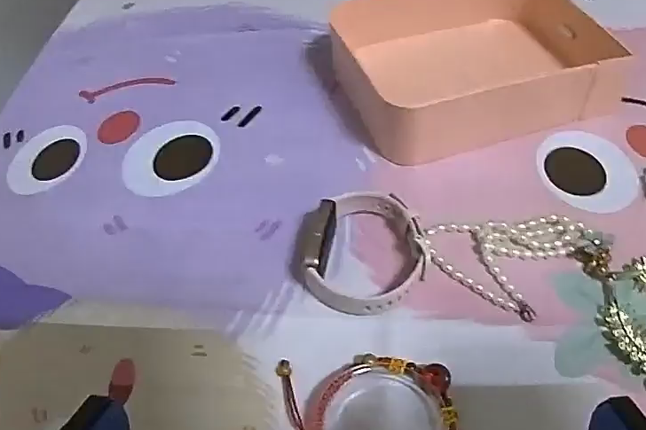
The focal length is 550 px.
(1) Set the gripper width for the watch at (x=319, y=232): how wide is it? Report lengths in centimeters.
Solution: 6.7
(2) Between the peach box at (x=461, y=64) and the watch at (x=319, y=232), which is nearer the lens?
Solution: watch
